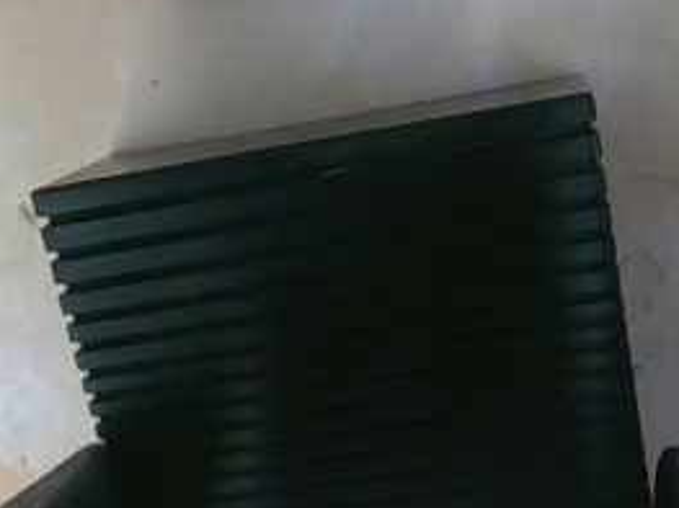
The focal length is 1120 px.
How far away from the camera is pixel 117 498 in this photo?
13.7cm

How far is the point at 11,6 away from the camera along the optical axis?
15.7cm

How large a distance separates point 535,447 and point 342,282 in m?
0.030

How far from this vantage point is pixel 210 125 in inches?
6.13

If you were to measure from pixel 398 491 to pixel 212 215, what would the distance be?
39 millimetres

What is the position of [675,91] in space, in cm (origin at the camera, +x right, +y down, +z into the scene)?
(4.4, -2.1, 14.5)

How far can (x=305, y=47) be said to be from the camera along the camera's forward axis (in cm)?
15.2

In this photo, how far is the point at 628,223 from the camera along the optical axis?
0.149 metres

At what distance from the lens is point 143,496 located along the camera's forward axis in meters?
0.138

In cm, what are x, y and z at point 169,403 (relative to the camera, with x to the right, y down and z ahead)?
(-2.0, 1.8, 13.5)

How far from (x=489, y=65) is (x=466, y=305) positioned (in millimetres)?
38

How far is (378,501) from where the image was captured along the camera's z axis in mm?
133

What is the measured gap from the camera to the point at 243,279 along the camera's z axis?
13.1 centimetres

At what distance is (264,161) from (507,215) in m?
0.028

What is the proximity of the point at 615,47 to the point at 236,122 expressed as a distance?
2.04 inches

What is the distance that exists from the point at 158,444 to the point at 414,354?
0.109ft

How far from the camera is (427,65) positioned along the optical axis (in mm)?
150

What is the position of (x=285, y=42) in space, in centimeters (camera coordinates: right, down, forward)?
(-0.7, -2.8, 15.2)
